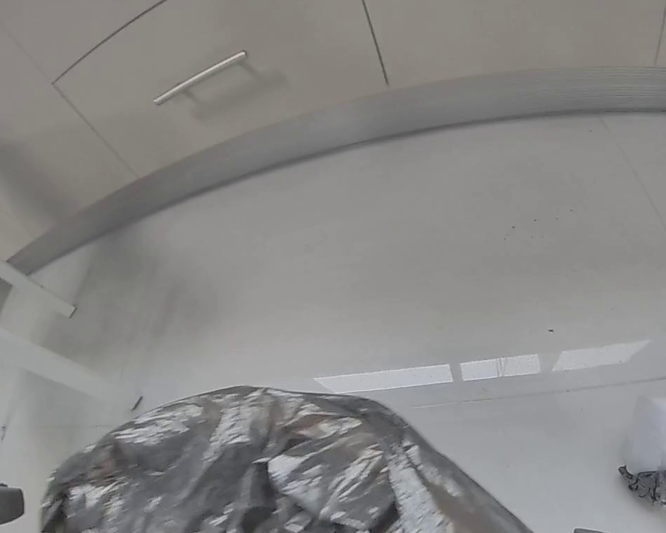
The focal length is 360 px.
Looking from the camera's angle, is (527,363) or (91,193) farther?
(91,193)

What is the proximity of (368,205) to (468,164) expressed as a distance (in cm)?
16.1

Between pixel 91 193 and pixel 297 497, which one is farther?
pixel 91 193

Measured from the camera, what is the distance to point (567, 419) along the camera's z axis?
0.886 ft

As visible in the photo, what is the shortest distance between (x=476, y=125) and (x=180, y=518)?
63.7cm

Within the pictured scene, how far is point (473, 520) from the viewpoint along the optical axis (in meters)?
0.07

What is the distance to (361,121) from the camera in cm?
60.2

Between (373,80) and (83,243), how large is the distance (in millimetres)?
811

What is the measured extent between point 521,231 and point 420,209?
140 millimetres

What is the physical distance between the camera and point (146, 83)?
506 mm

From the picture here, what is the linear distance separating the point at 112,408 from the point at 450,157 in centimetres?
64.7

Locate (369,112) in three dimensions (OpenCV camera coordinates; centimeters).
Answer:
(5.2, -25.0, 58.5)

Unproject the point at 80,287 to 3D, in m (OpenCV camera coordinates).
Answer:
(-0.574, 0.019, 0.760)

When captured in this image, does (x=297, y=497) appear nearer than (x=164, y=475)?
Yes

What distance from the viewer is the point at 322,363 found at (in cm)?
40.5

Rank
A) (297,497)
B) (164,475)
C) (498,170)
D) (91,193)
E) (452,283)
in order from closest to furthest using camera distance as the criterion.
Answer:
(297,497), (164,475), (452,283), (498,170), (91,193)

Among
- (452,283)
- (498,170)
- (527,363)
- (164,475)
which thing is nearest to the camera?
(164,475)

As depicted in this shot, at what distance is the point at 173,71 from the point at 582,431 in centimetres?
66.7

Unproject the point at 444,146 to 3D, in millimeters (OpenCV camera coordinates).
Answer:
(170, -195, 562)

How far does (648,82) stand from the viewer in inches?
17.13

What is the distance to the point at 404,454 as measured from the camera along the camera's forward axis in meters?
0.09

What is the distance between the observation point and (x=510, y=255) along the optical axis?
0.40 m

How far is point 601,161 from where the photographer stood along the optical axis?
44.1cm
